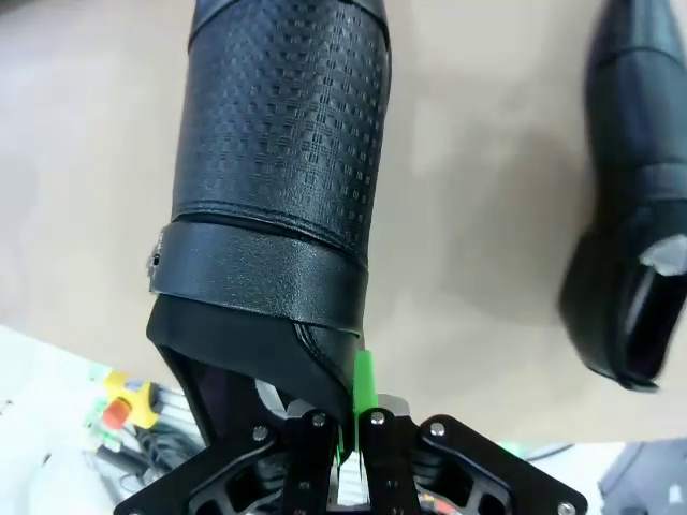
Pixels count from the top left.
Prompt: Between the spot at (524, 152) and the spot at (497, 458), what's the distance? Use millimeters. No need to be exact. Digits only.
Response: 210

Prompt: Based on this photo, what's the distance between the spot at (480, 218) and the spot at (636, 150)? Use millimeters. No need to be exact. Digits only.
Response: 117

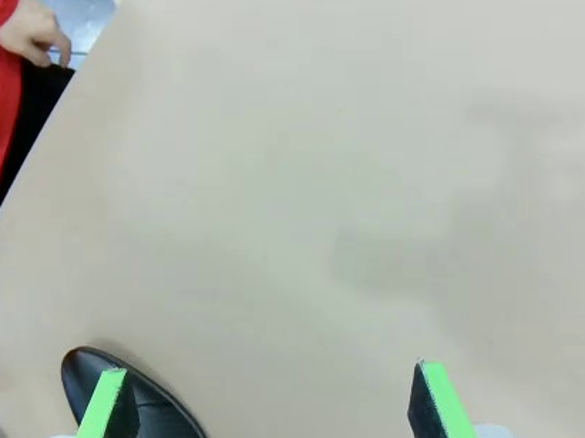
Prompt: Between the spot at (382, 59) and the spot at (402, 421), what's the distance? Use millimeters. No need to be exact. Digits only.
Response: 262

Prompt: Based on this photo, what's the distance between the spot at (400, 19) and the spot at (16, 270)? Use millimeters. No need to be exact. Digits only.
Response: 422

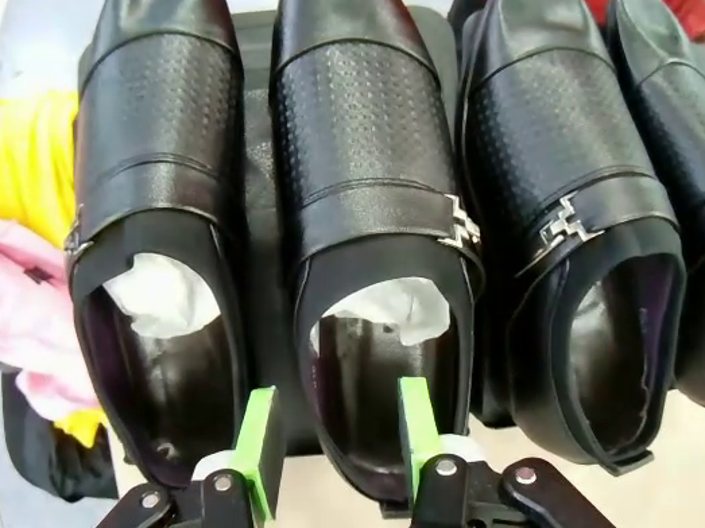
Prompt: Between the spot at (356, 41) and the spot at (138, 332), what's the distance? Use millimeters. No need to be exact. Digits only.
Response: 160

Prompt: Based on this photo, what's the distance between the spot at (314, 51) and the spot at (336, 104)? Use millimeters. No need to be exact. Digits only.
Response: 30

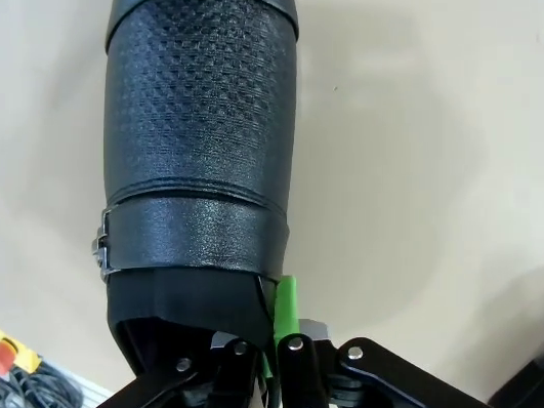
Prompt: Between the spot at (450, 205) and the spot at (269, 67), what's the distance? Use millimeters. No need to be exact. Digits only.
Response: 132

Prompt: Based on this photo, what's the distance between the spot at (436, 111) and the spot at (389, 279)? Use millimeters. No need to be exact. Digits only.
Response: 103

